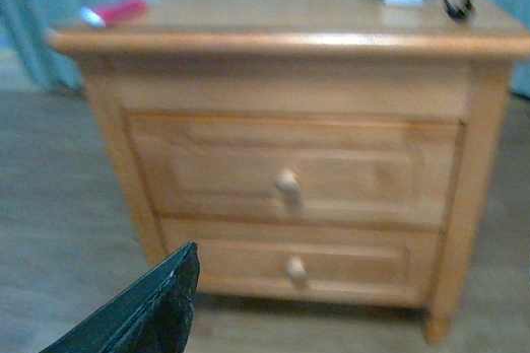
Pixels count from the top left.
Q1. Depth comparison between the drawer at (378, 172) and the small round knob at (294, 268): which is farther?
A1. The small round knob

Q2. Depth of the pink marker from the viewer? (Unit: mm)
A2. Approx. 455 millimetres

